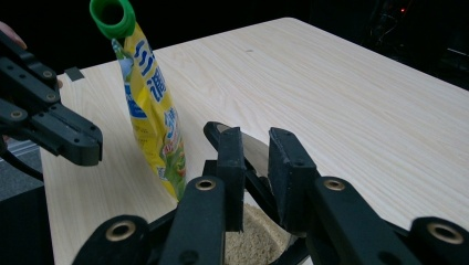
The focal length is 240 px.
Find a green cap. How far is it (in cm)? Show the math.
Pixel: (113, 13)
Opposite edges: (94, 19), (135, 19)
Apparent size = 135 - 94 = 41 px
Real size: about 1.9 cm
Distance = focal length * real size / apparent size = 240 * 1.9 / 41 = 11.1 cm
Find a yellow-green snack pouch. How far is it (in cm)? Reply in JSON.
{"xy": [152, 109], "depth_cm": 16.8}
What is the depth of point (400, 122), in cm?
34.0
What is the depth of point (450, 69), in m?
1.586
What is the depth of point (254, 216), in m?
0.207
